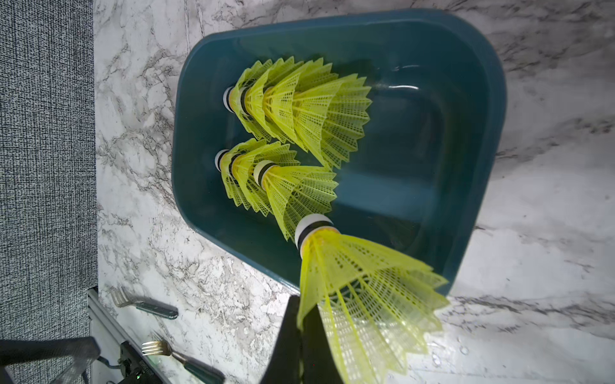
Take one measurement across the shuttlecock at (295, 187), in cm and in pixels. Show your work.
Actual size ≈ 5.4 cm
Edge pixels: (269, 202), (328, 171)
Apparent size = √((328 - 269)² + (202 - 171)²) = 67 px
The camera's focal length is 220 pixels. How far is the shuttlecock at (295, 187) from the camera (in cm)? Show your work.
Depth = focal length · actual size / apparent size = 220 · 5.4 / 67 = 17.7 cm
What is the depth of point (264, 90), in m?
0.178
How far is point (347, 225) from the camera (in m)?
0.194
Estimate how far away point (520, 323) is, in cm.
14.1
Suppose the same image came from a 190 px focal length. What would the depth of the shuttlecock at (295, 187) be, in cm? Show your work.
Depth = focal length · actual size / apparent size = 190 · 5.4 / 67 = 15.3 cm
